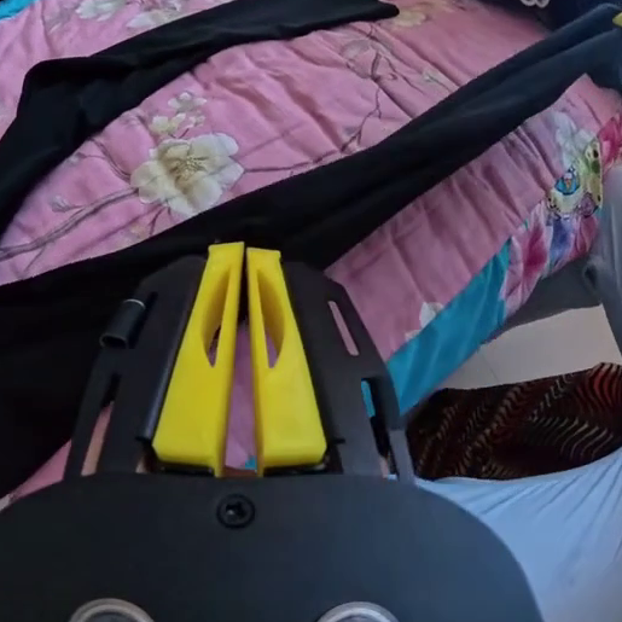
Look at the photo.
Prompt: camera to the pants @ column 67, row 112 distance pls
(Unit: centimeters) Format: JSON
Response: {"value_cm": 25.4}

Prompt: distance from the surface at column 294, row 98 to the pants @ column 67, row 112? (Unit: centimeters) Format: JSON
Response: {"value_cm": 25.4}

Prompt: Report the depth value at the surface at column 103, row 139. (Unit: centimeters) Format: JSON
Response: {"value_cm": 27.3}

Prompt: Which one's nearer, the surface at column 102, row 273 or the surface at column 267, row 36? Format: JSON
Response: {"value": "surface at column 102, row 273"}

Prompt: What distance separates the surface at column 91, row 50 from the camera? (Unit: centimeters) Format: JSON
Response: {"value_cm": 31.0}

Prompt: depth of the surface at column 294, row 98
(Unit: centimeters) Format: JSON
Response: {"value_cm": 32.2}

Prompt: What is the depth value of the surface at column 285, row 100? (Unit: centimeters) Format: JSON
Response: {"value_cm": 32.0}

